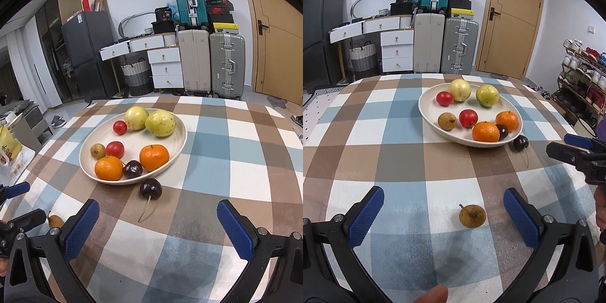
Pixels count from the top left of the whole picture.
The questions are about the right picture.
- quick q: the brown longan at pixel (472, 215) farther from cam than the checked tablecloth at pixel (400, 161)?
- no
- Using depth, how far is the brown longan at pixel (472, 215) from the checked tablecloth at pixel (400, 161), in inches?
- About 5.2 inches apart.
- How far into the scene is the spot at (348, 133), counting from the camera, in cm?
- It's roughly 22.6 centimetres from the lens.
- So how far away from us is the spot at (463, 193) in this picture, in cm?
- Somewhere near 19.4 centimetres.
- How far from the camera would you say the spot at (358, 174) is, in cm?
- I'd say 17.8 centimetres.
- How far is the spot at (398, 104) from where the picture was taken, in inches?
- The spot at (398, 104) sits about 12.1 inches away.
